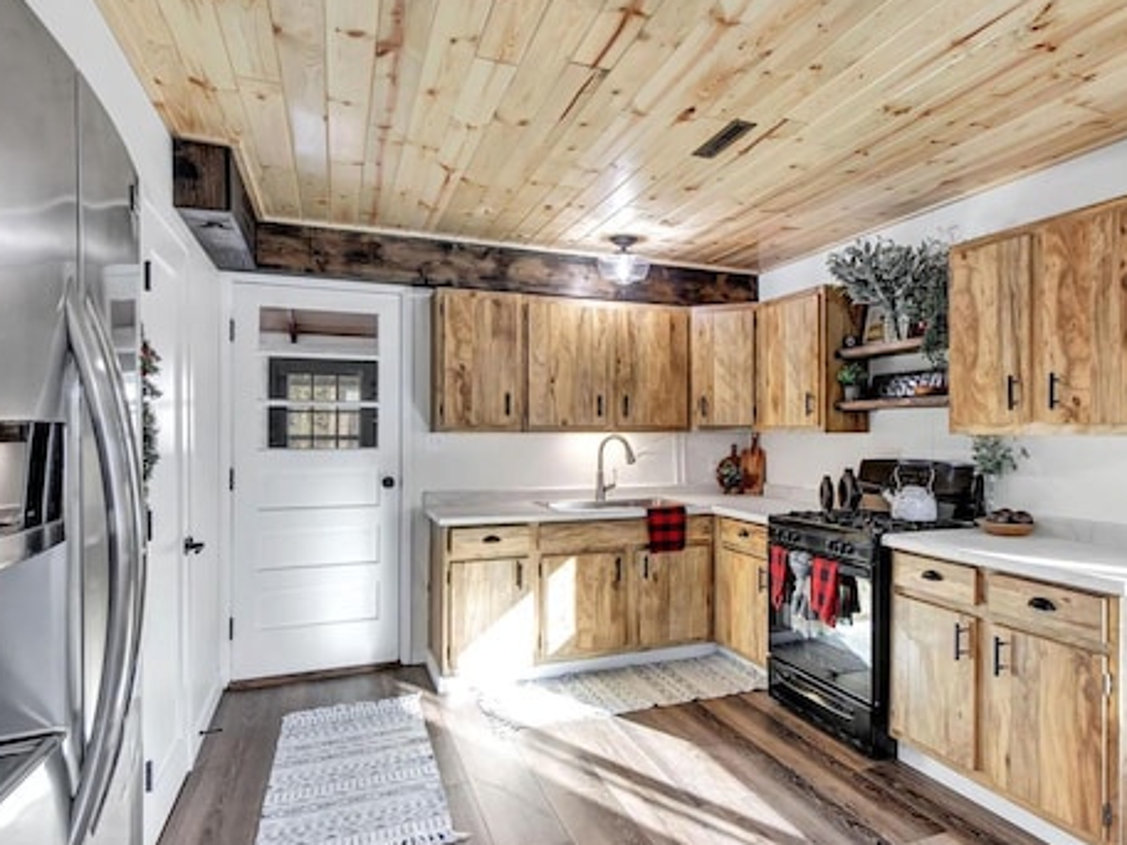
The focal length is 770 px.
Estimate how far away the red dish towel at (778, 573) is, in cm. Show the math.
Endpoints: (779, 545), (776, 610)
Actual size ≈ 32.4 cm
Size in pixels = √((779 - 776)² + (610 - 545)²) = 65 px
Depth = focal length × actual size / size in pixels = 770 × 32.4 / 65 = 383.8 cm
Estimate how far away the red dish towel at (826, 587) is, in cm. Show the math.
Endpoints: (825, 558), (825, 625)
Actual size ≈ 30.3 cm
Size in pixels = 625 - 558 = 67 px
Depth = focal length × actual size / size in pixels = 770 × 30.3 / 67 = 348.2 cm
